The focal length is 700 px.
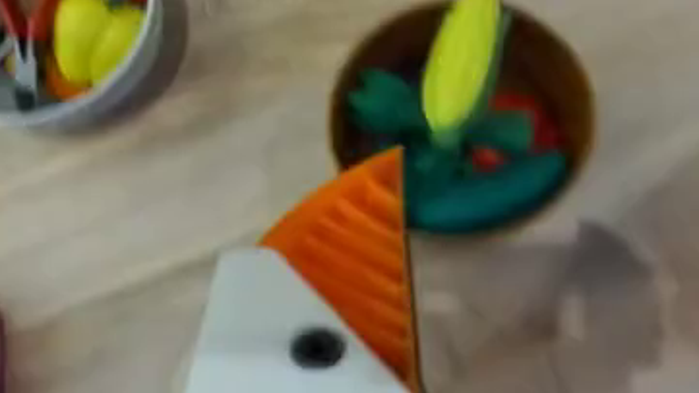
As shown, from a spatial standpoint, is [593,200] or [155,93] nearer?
[593,200]

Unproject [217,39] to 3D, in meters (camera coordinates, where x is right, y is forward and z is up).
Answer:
(-0.095, 0.525, 0.115)

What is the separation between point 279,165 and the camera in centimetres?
49.1

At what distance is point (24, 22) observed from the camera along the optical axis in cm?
51.0

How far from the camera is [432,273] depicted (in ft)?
1.493

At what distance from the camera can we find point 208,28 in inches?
20.83

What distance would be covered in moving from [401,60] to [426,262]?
5.12 inches

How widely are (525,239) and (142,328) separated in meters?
0.256

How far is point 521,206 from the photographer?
38.7 cm

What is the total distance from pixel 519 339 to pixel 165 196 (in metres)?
0.256

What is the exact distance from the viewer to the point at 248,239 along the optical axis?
478 millimetres

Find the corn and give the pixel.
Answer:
[461,57]

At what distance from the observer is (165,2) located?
0.540 meters

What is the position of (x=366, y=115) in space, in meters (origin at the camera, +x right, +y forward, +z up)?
(0.011, 0.417, 0.048)

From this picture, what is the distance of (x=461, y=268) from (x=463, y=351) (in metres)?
0.053

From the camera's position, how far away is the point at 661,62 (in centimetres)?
47.9

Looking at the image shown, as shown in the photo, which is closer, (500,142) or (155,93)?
(500,142)
